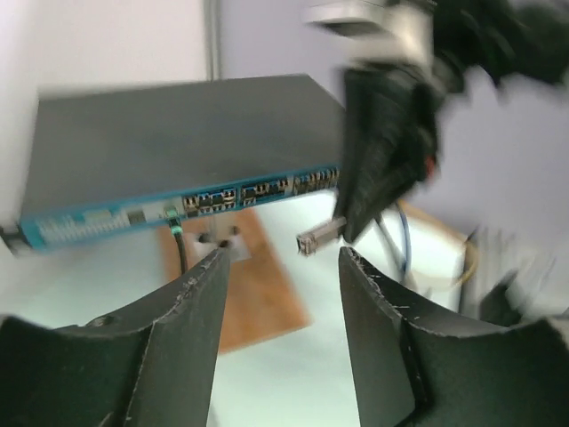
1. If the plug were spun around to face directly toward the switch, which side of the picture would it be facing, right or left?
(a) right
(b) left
b
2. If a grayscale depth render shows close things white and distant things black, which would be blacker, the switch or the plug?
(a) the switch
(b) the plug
a
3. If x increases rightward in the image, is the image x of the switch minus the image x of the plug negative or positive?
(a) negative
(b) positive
a
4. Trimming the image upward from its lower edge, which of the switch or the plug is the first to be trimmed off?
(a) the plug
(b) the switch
a
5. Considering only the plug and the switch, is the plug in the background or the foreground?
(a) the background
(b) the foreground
b
